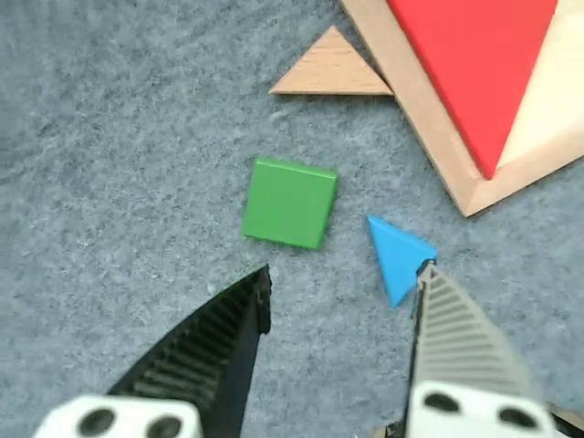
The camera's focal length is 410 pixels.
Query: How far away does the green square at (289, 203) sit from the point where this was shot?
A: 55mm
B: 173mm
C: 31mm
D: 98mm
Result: B: 173mm
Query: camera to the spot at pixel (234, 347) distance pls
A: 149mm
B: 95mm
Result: B: 95mm
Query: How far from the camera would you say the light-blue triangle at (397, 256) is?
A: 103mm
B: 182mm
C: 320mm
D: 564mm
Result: B: 182mm
